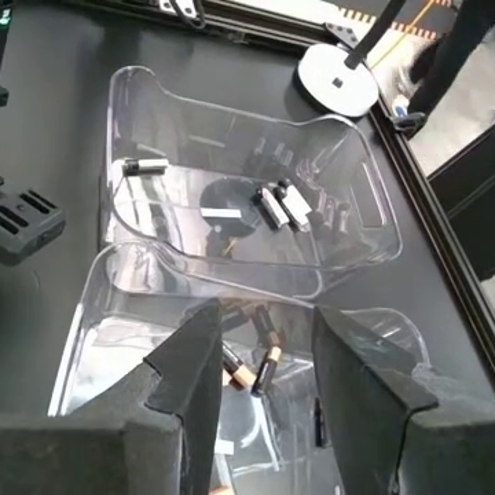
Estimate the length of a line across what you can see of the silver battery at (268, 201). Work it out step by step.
Actual span ≈ 4.8 cm
Edges: (260, 187), (283, 225)
Apparent span = √((283 − 260)² + (225 − 187)²) = 44 px
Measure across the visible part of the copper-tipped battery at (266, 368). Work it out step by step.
Actual span ≈ 4.5 cm
Edges: (256, 396), (276, 346)
Apparent span = √((276 − 256)² + (396 − 346)²) = 54 px
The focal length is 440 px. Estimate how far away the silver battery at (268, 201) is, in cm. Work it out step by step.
Depth = focal length × actual span ÷ apparent span = 440 × 4.8 ÷ 44 = 48.0 cm
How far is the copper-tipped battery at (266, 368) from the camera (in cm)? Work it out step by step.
Depth = focal length × actual span ÷ apparent span = 440 × 4.5 ÷ 54 = 36.7 cm
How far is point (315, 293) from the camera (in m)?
0.455
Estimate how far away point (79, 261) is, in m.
0.385
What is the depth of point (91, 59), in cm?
51.8
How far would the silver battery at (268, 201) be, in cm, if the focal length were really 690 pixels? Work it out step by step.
Depth = focal length × actual span ÷ apparent span = 690 × 4.8 ÷ 44 = 75.3 cm
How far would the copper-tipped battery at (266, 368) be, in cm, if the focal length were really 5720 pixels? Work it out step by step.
Depth = focal length × actual span ÷ apparent span = 5720 × 4.5 ÷ 54 = 476.7 cm
